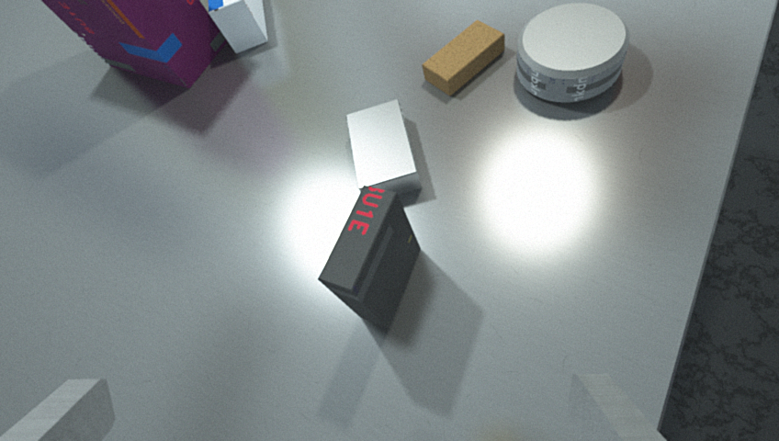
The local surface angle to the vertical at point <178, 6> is 0°.
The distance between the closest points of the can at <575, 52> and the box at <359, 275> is 16.7 cm.
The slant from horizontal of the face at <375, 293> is 90°.
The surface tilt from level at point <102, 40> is 90°.
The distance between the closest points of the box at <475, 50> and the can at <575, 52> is 1.8 cm.
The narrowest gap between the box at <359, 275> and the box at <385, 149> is 4.1 cm.
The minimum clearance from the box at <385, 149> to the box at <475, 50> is 4.3 cm.
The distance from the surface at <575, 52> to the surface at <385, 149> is 16.7 cm.
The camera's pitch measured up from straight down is 31°.
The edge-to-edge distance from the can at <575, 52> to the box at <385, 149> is 10.6 cm.
